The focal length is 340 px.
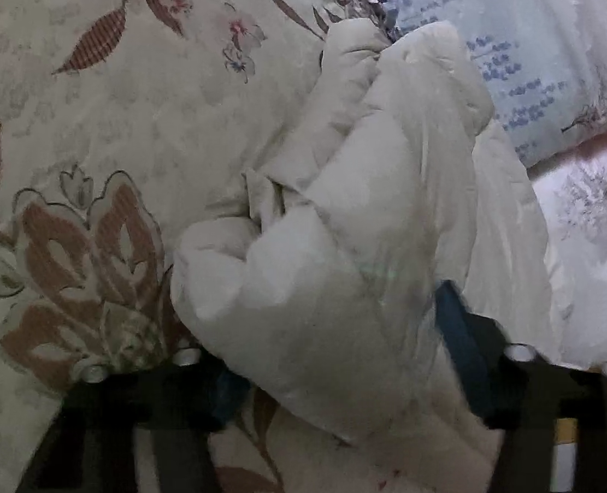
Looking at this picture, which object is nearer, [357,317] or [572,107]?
[357,317]

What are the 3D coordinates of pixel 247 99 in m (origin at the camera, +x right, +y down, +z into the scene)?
(-0.027, -0.065, 0.139)

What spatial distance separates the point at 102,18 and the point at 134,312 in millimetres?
104

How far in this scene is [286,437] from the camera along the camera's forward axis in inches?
4.83

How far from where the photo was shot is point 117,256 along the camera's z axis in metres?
0.090

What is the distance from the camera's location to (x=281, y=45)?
16.2 centimetres

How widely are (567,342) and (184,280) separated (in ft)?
1.864

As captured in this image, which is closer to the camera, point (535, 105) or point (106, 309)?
point (106, 309)

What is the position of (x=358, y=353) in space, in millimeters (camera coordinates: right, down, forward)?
(16, 32, 96)

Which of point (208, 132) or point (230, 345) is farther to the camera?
point (208, 132)

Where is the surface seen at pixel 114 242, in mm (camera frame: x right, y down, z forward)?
(-57, 1, 90)

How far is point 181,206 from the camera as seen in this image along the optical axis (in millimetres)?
110

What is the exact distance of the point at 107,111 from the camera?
0.091 metres

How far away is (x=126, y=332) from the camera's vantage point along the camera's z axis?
8.8 cm

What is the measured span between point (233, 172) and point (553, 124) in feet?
1.045

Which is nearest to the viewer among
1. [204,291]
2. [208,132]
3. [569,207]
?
[204,291]

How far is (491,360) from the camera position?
0.233ft

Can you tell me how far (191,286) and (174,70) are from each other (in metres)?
0.085

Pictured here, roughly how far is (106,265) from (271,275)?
0.168 feet

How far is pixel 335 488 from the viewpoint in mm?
132

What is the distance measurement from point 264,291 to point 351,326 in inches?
1.09

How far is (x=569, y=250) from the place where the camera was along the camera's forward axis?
12.67 inches

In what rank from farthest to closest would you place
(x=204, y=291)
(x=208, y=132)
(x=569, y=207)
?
(x=569, y=207), (x=208, y=132), (x=204, y=291)
